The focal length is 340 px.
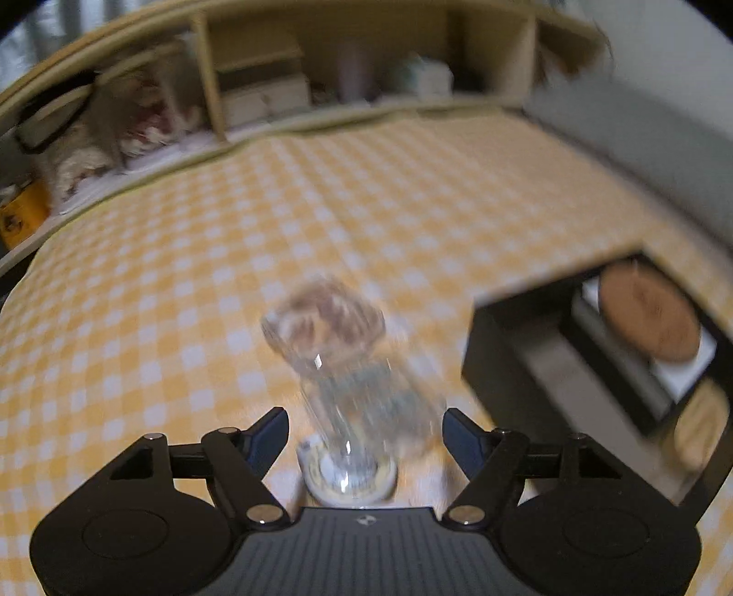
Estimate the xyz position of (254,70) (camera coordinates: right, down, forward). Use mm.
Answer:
(-211, -500, 479)

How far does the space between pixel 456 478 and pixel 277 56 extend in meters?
0.68

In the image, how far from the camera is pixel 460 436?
4.72 inches

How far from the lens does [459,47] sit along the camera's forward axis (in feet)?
2.23

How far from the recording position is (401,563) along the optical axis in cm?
4.8

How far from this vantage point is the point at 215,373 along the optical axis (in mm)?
235

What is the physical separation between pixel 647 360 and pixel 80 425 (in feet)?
1.36

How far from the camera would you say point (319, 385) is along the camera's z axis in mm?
210

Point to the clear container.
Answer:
[352, 366]

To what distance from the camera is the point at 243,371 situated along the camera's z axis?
0.24 m

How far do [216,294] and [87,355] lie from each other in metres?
0.14

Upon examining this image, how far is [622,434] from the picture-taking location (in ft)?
0.61

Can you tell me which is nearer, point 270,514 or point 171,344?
point 270,514

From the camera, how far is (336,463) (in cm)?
18.2

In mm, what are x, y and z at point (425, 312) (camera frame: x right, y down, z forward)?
(48, -18, 271)

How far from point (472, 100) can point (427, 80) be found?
0.11m

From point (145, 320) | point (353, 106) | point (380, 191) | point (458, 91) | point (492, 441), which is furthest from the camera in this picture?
point (458, 91)

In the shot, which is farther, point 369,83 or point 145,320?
point 369,83
